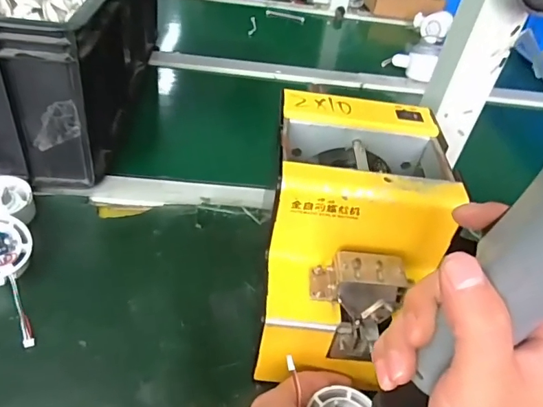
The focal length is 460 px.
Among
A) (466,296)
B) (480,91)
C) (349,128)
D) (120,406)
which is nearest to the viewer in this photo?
(466,296)

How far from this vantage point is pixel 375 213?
29.4cm

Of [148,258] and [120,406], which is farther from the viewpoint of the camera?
[148,258]

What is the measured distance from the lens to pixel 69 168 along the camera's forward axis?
44.7 centimetres

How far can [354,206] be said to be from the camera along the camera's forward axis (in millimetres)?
288

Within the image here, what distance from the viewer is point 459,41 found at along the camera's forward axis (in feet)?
1.240

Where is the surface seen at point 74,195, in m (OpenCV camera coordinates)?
(-0.197, -0.008, 0.454)

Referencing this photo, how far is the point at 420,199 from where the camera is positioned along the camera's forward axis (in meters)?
0.285

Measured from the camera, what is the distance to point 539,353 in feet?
0.609

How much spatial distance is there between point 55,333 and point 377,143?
286 mm

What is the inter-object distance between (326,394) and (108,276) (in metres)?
0.210

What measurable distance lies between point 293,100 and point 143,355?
0.728 feet

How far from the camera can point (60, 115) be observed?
1.341ft

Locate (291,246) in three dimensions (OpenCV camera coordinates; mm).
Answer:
(14, 30, 313)

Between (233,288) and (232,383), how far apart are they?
89 mm

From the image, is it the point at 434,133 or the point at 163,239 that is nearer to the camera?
the point at 434,133

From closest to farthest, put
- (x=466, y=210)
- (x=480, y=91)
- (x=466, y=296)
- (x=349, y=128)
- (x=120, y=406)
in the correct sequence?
(x=466, y=296)
(x=466, y=210)
(x=120, y=406)
(x=349, y=128)
(x=480, y=91)

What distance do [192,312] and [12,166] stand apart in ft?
0.798

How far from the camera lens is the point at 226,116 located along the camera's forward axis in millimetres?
816

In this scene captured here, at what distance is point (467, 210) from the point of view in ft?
0.685

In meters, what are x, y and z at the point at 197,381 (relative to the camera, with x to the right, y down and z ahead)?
(-0.052, 0.127, 0.323)

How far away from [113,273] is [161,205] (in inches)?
3.50

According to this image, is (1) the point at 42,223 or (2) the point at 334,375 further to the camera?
(1) the point at 42,223
